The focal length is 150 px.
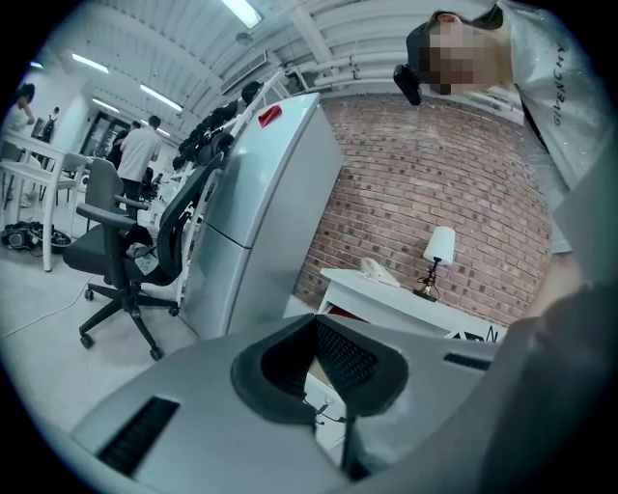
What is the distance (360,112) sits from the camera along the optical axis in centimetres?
108.6

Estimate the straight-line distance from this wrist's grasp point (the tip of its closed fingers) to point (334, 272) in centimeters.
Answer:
32.3

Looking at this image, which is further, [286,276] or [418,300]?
[286,276]

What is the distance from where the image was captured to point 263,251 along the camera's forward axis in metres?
0.655

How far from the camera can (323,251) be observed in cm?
104.3

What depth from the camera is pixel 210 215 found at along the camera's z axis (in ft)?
2.428

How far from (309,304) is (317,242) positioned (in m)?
0.461

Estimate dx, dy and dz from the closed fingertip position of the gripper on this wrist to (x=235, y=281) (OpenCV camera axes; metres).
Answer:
(-0.327, 0.103, 0.457)

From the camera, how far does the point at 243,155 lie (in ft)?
2.247

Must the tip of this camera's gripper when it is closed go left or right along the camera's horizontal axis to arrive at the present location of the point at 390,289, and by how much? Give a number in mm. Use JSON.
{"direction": "right", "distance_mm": 299}

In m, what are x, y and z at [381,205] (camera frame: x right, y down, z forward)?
(0.479, -0.266, 0.902)

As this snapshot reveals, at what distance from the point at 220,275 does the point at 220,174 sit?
0.631 m

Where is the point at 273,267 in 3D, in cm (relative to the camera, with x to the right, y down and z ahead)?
(-19.7, 12.5, 76.0)

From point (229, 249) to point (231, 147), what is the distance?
70.1 cm

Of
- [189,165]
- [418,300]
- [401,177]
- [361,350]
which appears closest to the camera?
[361,350]

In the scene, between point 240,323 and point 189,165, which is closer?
point 240,323

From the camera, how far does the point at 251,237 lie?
0.569 m

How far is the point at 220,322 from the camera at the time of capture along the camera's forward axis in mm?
567

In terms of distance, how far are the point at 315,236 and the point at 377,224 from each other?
1.478 ft

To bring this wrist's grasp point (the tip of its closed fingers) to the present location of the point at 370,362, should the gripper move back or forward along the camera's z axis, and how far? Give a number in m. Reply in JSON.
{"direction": "back", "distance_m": 0.056}

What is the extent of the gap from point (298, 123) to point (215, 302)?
912 mm

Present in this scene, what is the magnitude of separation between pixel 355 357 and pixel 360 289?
298 millimetres

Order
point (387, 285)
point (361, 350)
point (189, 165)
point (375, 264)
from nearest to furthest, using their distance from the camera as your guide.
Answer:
point (361, 350) → point (387, 285) → point (375, 264) → point (189, 165)

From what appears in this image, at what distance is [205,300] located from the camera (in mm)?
646

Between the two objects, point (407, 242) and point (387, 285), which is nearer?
point (387, 285)

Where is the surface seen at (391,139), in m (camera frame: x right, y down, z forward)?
(0.643, -0.837, 0.920)

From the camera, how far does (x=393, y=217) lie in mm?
856
